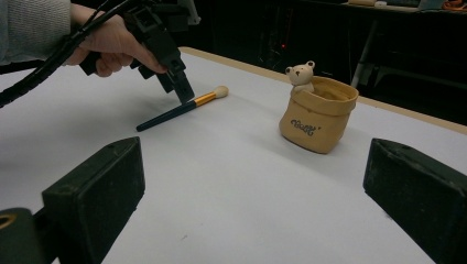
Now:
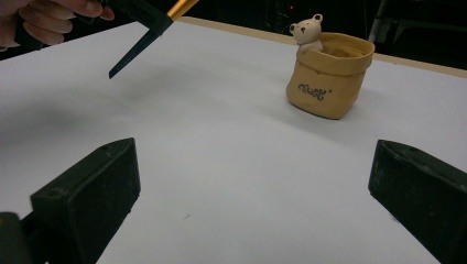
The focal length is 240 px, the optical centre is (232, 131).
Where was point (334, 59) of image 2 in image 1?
[323, 101]
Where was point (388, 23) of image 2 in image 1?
[370, 68]
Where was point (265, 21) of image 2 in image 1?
[259, 56]
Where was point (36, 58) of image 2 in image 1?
hidden
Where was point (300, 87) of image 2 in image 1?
[292, 122]
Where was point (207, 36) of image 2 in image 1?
[207, 68]
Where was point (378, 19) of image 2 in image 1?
[361, 63]
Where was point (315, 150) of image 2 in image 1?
[304, 180]
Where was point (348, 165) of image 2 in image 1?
[334, 196]
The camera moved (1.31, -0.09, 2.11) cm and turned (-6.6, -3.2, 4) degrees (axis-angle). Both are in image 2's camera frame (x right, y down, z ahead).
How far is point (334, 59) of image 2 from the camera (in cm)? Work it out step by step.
Same point in image 1: (323, 101)
Lens distortion: small
Corrected for the turn = (323, 101) rotated by (6.6, 3.2, -4) degrees = (338, 64)
Disparity in y = 64 − 59 = 5 px, too small to triangulate
Depth by eye ≈ 23.5 cm
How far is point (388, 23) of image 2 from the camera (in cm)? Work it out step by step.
Same point in image 1: (370, 68)
Lens distortion: small
Corrected for the turn = (370, 68) rotated by (6.6, 3.2, -4) degrees = (389, 24)
Disparity in x = 389 − 388 = 1 px, too small to triangulate
Depth by eye ≈ 138.4 cm
